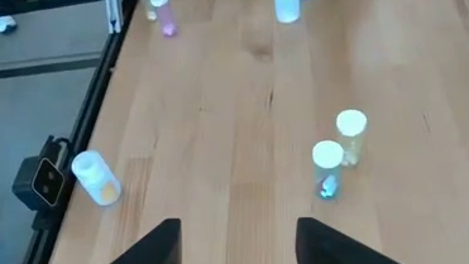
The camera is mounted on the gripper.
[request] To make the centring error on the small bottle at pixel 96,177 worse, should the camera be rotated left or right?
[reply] right
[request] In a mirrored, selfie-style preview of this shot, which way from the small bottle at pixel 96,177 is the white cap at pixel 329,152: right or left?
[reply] left
